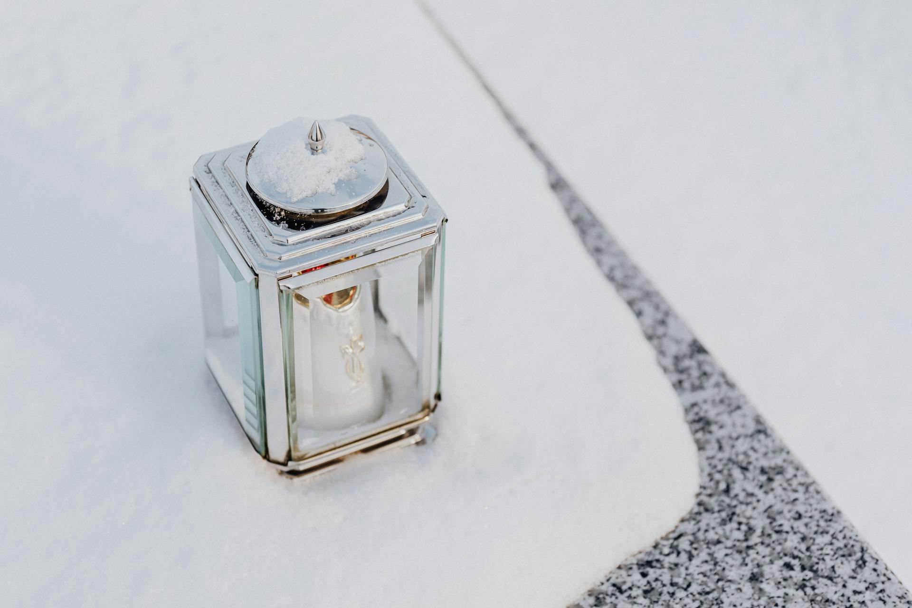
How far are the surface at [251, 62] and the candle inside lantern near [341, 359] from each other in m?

Around 0.52 metres, point to point.

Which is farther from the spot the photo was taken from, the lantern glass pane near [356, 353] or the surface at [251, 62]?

The surface at [251, 62] is the farther one.

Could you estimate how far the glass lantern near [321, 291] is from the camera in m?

It's 1.17 metres away.

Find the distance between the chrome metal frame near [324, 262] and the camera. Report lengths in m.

It's roughly 1.14 metres from the lens.

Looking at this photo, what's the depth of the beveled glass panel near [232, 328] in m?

It's roughly 1.31 metres from the lens.

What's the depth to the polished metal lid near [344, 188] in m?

I'd say 1.16 metres.

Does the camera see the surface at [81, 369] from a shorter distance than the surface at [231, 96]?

Yes.

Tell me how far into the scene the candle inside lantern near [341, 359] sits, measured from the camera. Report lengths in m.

Around 1.26 metres.

